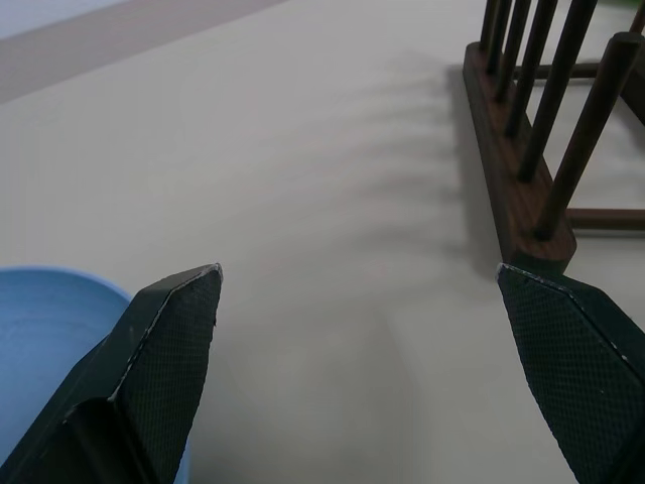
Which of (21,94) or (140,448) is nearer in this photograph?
(140,448)

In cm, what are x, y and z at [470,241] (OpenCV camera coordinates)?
(6.9, -0.1, 18.3)

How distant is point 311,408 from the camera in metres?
0.13

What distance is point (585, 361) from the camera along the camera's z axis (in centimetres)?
6.8

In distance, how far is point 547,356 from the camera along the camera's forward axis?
8.0 cm

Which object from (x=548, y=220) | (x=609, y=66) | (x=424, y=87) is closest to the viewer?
(x=609, y=66)

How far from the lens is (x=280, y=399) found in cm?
13.3

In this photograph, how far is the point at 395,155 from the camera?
0.23 meters

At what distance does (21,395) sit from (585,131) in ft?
0.72

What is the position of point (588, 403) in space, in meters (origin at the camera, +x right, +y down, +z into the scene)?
(0.046, 0.027, 0.068)

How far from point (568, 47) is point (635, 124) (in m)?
0.13

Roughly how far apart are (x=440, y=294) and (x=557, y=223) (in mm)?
54

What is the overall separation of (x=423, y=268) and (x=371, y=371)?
54 millimetres

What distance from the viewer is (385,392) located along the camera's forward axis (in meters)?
0.14

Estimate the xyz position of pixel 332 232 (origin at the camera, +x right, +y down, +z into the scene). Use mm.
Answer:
(5, -6, 193)

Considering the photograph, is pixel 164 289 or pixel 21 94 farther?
pixel 21 94

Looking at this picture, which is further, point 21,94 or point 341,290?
point 21,94

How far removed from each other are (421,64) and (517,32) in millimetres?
109

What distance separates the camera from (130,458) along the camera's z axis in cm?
6.1

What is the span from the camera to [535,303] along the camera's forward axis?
85mm

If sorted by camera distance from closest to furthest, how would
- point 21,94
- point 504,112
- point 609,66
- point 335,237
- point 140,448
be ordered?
point 140,448 → point 609,66 → point 335,237 → point 504,112 → point 21,94

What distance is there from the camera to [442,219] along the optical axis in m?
0.20

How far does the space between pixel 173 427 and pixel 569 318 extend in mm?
75
